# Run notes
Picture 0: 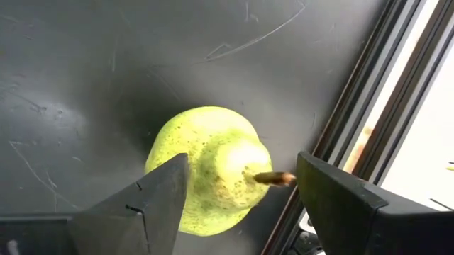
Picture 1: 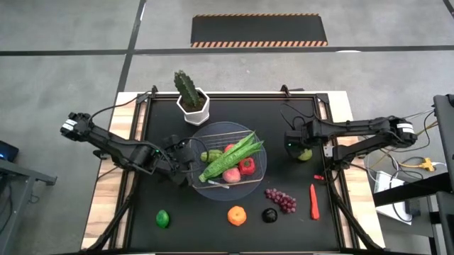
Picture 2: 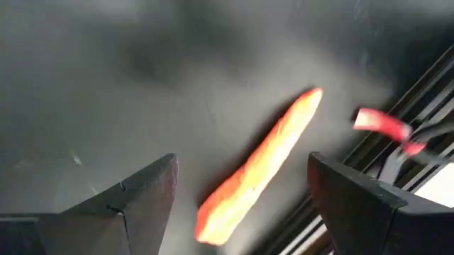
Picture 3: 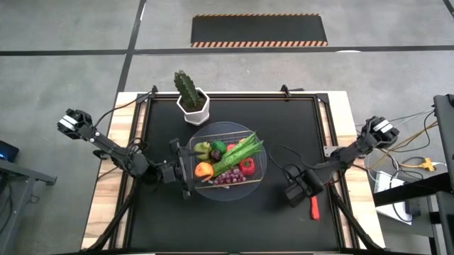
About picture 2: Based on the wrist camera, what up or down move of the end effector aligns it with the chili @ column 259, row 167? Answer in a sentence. Jog 34 millimeters down.
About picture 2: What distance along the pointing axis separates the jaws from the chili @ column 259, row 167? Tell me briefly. About 56 millimeters.
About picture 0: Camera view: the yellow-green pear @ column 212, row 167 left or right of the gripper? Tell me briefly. Left, I think.
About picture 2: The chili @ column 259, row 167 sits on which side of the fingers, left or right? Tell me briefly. Right.
